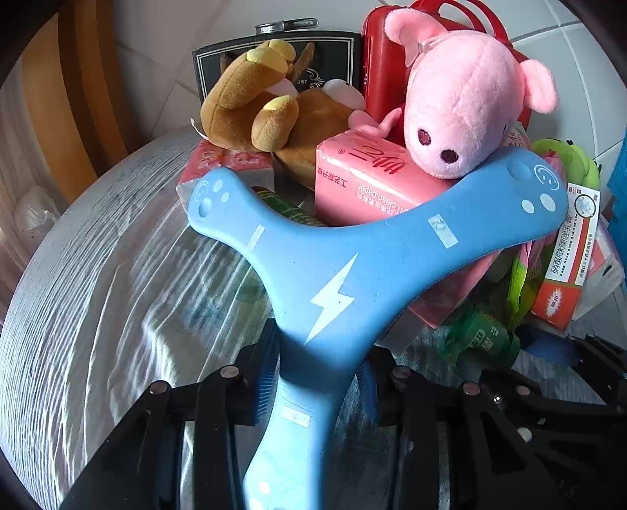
Camera distance of the blue three-armed boomerang located at (352, 250)? It may not be in the frame, in which case answer "missing".

The camera is 3.8 inches from the blue three-armed boomerang located at (352, 250).

Locate a brown bear plush and estimate the distance from the camera (inches). It may not be in the frame, in which case answer "missing".

(266, 106), 5.1 inches

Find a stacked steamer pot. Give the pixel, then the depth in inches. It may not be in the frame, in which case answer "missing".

missing

Can you tell me which is farther away, the spot at pixel (294, 452) or the spot at pixel (208, 279)?

The spot at pixel (208, 279) lies farther out.

Does this frame include the pink pig plush?

yes

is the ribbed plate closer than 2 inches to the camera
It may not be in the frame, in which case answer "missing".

missing

